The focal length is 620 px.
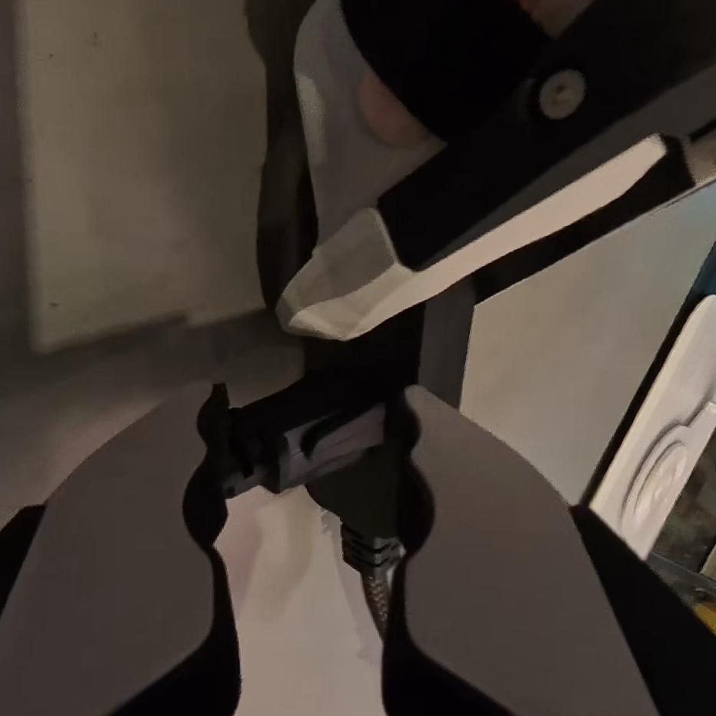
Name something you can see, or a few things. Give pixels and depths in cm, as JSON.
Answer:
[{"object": "white moulded plate", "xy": [684, 434], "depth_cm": 43.1}, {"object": "black plug", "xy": [300, 450], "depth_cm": 14.0}]

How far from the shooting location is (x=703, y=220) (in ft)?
1.145

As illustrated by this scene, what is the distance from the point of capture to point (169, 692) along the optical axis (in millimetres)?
63

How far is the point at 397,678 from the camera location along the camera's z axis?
73 millimetres

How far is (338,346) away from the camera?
0.162 m

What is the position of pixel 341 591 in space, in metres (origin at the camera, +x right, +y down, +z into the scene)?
(-0.007, 0.090, 0.223)

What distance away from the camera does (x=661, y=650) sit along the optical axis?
7.1 cm

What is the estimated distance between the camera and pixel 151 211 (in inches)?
5.24

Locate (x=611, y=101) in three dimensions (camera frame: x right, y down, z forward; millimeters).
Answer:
(30, -29, 80)

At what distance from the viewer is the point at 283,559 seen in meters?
0.195

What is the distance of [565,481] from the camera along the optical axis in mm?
338
